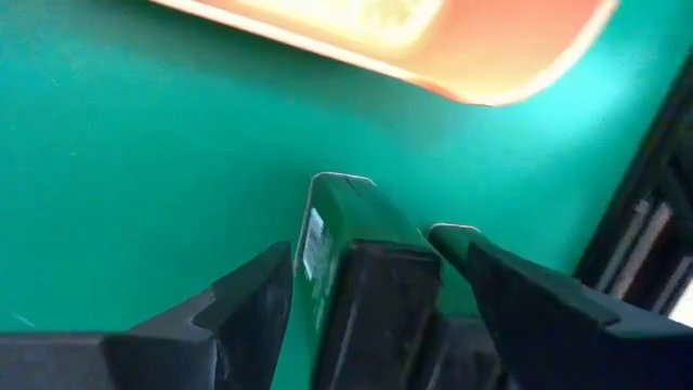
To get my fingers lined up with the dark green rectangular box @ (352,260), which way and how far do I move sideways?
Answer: 0.010 meters left.
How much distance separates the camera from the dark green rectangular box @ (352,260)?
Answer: 0.098 meters.
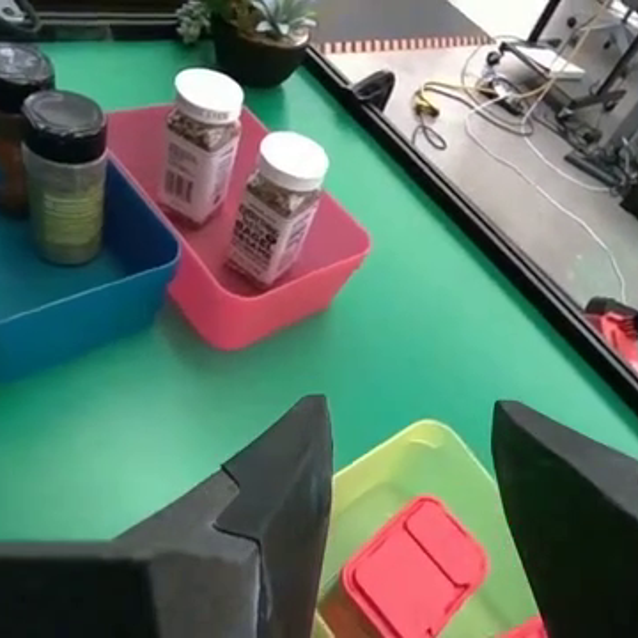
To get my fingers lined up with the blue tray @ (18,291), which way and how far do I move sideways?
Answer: 0.229 meters left.
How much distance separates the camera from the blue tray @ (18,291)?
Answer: 0.364 meters.
